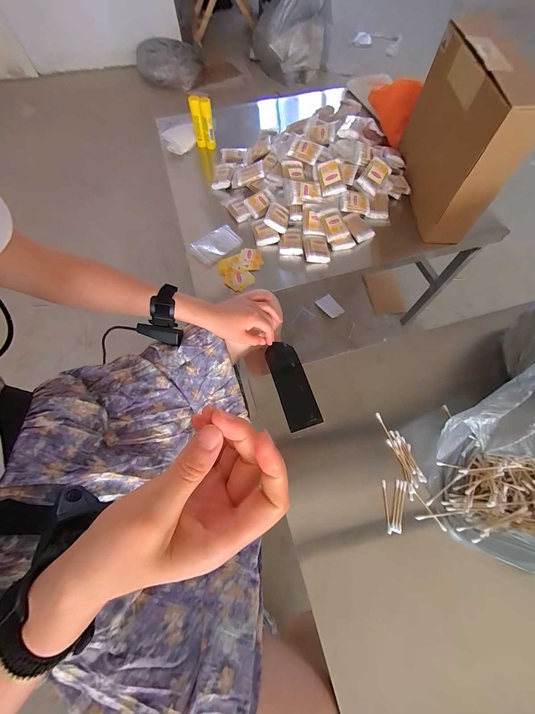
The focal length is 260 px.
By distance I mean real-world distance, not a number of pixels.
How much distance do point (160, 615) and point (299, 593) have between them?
547 millimetres

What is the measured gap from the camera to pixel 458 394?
596 mm

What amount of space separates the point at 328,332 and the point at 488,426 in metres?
0.77

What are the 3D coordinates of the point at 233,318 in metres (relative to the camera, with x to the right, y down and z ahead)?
(-0.059, -0.066, 0.447)

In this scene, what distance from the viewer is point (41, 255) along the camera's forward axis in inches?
12.47

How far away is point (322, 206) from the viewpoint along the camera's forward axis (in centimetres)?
62.7

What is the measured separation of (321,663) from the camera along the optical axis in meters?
0.36

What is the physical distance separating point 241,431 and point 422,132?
0.90m

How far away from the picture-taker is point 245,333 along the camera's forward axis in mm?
463

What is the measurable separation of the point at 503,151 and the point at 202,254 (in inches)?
23.49

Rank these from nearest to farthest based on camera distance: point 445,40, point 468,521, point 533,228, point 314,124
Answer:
point 468,521 → point 445,40 → point 314,124 → point 533,228

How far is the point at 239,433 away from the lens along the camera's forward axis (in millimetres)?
158

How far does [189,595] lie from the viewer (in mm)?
341

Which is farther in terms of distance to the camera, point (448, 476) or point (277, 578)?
point (277, 578)

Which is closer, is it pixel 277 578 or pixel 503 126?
pixel 503 126

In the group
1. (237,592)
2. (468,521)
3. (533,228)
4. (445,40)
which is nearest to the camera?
(237,592)

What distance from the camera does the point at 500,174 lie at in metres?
0.48

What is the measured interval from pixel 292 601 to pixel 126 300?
0.83 metres

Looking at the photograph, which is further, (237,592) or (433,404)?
(433,404)

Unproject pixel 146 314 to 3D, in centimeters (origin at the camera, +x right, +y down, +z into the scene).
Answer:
(-19.6, -6.8, 42.1)

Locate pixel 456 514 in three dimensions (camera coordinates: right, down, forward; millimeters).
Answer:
(283, 236, 390)

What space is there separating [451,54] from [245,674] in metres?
1.10

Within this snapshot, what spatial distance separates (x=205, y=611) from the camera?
334 millimetres
